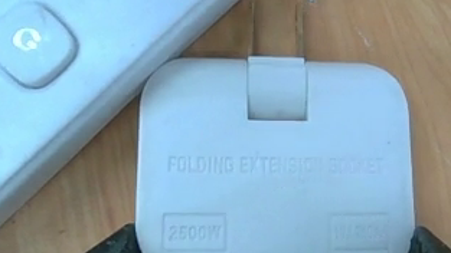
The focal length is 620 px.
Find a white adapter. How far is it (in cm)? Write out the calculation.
Position in the image: (274, 153)
Opposite edges: (137, 172), (411, 172)
Apparent size = 411 − 137 = 274 px
Physical size ≈ 6.4 cm
Depth = focal length × physical size ÷ apparent size = 620 × 6.4 ÷ 274 = 14.5 cm
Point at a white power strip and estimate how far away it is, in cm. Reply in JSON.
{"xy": [38, 38], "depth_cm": 12.7}
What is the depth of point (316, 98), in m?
0.148
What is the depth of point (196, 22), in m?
0.138
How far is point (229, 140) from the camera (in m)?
0.143
